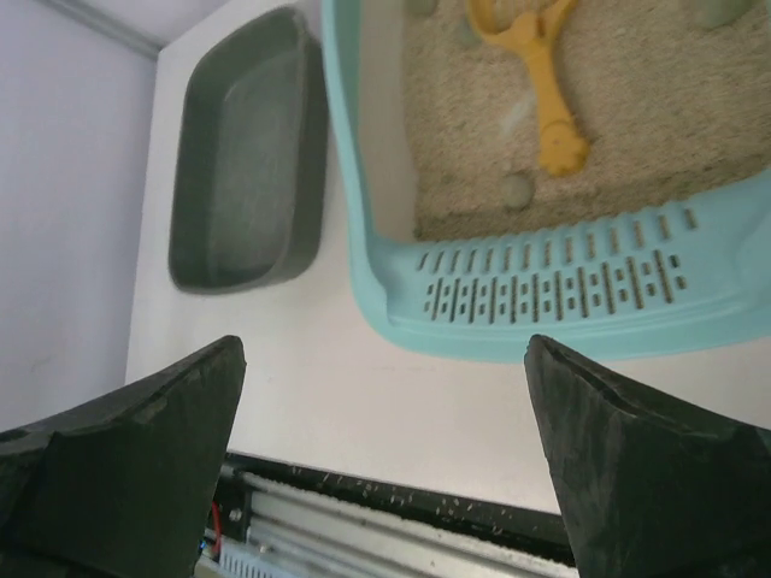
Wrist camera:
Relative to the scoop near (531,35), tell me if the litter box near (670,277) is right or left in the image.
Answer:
right
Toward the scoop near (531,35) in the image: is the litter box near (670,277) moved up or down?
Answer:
up
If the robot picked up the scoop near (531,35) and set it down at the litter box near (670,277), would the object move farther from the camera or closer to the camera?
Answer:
closer
